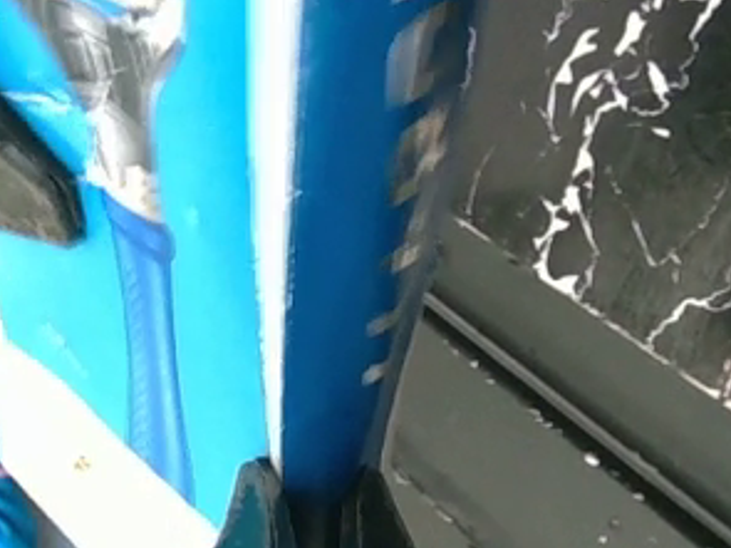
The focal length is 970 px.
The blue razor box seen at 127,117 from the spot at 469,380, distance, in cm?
~26.3 centimetres
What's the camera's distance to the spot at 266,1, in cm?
~9.2 centimetres
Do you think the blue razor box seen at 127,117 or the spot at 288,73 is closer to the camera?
the spot at 288,73
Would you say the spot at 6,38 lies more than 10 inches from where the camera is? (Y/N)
N
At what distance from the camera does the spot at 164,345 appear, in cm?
~15.5 centimetres
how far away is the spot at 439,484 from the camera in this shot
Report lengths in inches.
~15.3 inches
